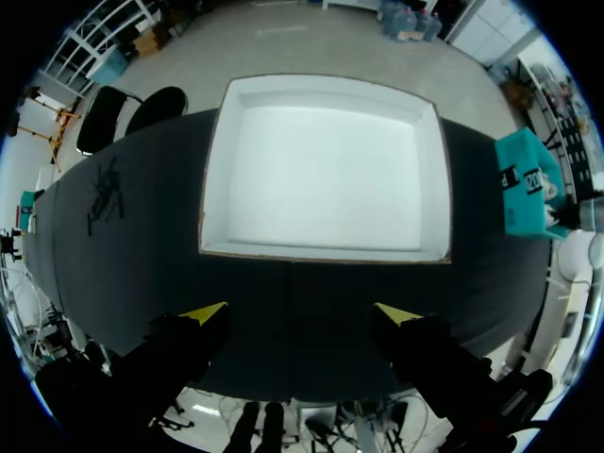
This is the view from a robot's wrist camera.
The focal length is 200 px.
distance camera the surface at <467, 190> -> 34.9 cm
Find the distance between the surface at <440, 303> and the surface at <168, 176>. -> 65.8 cm
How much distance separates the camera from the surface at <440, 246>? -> 27.5 cm
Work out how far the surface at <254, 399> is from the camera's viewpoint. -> 34.7 cm
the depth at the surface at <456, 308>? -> 34.7 cm
